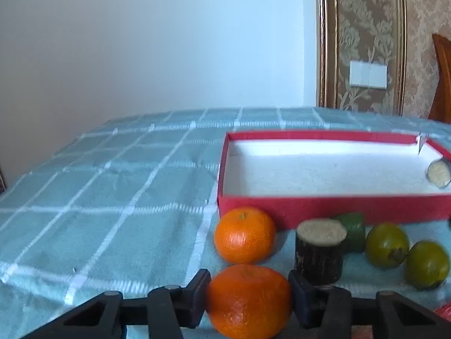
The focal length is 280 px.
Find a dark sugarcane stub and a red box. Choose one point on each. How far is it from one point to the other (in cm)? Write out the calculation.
Dark sugarcane stub: pixel (318, 238), depth: about 17.0 cm
Red box: pixel (299, 176), depth: about 31.9 cm
Offset in the image plane: about 5.8 cm
Depth offset = 31.9 - 17.0 = 14.9 cm
Straight-line distance = sqrt(offset in the image plane^2 + depth offset^2) = sqrt(5.8^2 + 14.9^2) = 16.0 cm
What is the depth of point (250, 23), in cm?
76.3
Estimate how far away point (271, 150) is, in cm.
38.0
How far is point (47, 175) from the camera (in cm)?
36.1
